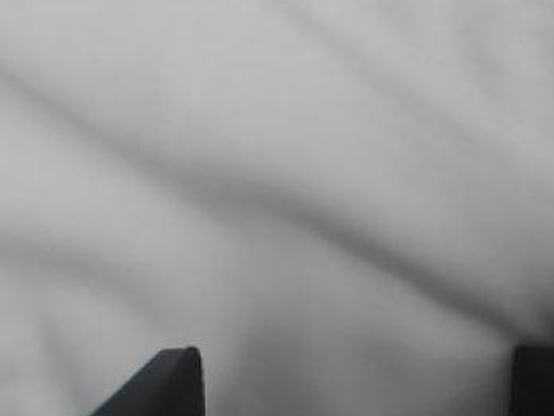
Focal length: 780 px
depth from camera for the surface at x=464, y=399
Roughly 12.7 cm.

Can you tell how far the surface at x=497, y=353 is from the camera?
Roughly 12.4 cm.

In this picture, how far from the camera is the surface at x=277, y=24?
Roughly 13.7 cm.

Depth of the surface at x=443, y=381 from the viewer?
Roughly 12.7 cm.

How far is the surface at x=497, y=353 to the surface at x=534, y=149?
Roughly 3.3 cm.

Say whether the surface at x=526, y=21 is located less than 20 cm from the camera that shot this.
Yes.

